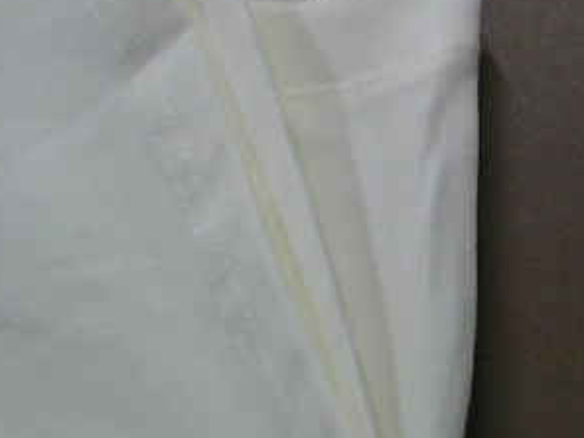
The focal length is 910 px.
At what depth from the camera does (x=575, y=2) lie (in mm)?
193

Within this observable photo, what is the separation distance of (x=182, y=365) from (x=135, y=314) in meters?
0.017

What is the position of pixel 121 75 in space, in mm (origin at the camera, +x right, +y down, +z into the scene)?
(-40, -34, 216)

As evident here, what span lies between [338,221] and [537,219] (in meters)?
0.043

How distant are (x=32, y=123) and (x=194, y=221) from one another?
4.8cm

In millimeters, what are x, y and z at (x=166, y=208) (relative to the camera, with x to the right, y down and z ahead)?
(-29, -3, 212)

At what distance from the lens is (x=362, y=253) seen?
0.195 meters

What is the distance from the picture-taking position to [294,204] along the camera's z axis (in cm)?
20.1

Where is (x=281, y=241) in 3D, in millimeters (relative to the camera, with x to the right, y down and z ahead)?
(-2, 5, 201)

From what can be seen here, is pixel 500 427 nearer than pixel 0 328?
Yes

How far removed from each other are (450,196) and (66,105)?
0.094 m

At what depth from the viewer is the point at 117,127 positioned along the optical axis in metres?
0.216

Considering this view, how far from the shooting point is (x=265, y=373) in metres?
0.201

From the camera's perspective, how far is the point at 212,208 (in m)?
0.208

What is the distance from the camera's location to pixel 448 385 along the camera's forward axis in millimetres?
186

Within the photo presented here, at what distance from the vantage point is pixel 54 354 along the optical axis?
220mm

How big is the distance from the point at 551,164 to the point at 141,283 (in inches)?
3.80

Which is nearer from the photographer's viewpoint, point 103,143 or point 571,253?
point 571,253

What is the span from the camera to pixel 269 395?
20.1cm

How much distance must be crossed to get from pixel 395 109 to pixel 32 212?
9.1 centimetres

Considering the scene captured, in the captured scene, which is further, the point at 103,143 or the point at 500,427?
the point at 103,143
